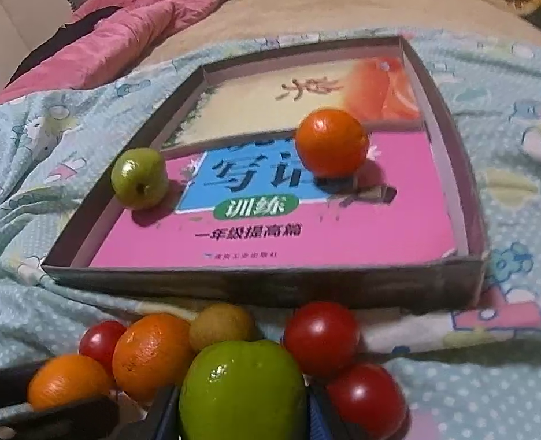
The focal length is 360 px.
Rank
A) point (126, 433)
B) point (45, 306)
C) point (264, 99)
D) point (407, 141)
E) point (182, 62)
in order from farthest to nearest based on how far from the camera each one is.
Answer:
point (182, 62) → point (264, 99) → point (407, 141) → point (45, 306) → point (126, 433)

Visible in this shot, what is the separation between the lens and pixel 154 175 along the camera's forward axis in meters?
0.218

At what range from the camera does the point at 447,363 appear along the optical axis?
114 millimetres

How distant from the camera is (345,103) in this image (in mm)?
255

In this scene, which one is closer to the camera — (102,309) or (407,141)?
(102,309)

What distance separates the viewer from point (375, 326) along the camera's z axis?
0.398ft

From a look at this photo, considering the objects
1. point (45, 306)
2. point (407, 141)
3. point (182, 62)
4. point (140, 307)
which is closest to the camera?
point (140, 307)

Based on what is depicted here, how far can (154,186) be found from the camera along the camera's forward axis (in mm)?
218

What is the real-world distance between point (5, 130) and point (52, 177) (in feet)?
0.615

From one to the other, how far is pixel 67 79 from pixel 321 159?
54.2 cm

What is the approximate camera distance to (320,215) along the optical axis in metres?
0.183

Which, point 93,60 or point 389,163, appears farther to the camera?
point 93,60

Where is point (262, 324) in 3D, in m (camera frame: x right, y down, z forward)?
(-0.003, 0.042, 0.138)

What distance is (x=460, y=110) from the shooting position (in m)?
0.235

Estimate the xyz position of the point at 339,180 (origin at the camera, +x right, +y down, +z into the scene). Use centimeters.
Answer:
(4.0, -2.3, 20.2)

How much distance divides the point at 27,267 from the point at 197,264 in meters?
0.127

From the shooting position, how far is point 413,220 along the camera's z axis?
164mm

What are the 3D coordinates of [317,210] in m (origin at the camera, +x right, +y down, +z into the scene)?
(0.024, -0.005, 0.187)

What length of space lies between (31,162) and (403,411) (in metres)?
0.487

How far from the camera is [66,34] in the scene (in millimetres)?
1186

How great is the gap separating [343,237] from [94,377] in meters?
0.127

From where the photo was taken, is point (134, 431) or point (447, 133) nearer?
point (134, 431)

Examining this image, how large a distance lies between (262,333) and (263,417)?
0.161ft
